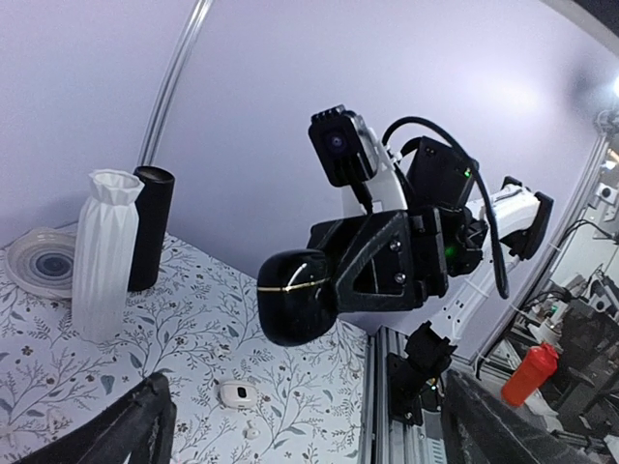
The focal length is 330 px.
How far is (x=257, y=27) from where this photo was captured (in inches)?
26.37

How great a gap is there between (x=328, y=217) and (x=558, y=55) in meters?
0.69

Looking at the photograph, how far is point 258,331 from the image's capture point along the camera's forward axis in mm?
593

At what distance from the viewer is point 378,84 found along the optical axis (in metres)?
0.65

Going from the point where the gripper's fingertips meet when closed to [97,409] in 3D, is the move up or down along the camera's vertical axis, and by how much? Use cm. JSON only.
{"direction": "down", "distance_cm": 16.8}

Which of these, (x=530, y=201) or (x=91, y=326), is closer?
(x=91, y=326)

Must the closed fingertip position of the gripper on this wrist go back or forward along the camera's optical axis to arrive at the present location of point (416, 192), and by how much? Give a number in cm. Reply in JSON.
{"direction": "forward", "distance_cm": 18.5}

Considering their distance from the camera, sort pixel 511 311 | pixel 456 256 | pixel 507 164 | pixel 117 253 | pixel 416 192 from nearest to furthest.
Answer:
pixel 416 192 < pixel 456 256 < pixel 117 253 < pixel 507 164 < pixel 511 311

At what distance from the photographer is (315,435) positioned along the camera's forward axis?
0.41 metres

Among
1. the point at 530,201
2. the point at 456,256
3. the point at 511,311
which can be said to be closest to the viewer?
the point at 456,256

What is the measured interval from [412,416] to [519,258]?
0.33 meters

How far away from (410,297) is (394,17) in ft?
2.17

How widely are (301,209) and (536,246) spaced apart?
19.60 inches

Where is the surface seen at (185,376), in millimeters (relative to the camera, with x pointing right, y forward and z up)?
(-174, 421, -214)

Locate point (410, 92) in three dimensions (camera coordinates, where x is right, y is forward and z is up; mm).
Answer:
(223, 644, 291)

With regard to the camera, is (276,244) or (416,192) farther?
(276,244)

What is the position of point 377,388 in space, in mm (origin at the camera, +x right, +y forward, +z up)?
(134, 565, -302)

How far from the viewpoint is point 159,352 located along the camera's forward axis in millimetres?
440

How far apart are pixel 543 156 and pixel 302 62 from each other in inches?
23.28

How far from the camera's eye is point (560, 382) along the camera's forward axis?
1.40 metres

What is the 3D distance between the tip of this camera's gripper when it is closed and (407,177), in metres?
0.23

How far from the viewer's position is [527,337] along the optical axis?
3.541ft

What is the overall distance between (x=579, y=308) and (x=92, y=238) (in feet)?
3.40

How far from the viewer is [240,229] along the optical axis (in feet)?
2.60

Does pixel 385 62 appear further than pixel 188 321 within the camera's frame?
Yes

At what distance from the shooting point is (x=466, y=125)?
63.6 centimetres

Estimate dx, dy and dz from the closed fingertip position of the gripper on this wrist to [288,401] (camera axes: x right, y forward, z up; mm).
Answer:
(-28, 365, -214)
